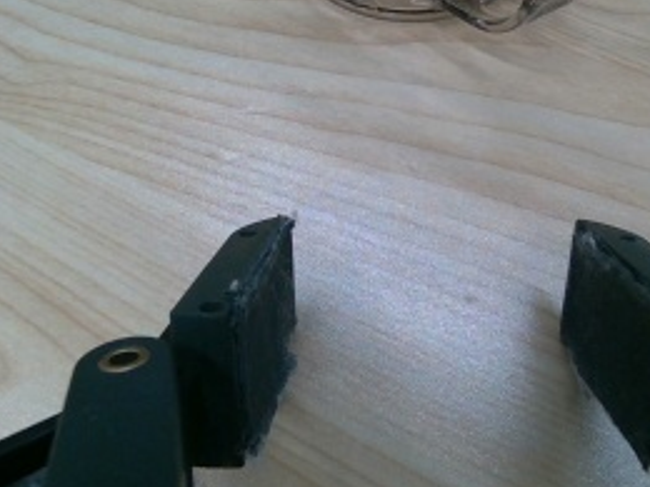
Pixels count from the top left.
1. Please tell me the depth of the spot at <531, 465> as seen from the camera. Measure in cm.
9.1 centimetres
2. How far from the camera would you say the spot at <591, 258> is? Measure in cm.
8.1 centimetres
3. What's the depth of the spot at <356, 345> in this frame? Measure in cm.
10.5 centimetres
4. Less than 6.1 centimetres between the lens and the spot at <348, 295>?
no
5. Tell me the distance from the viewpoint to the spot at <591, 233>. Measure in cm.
8.3 centimetres
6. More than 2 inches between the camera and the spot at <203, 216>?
yes
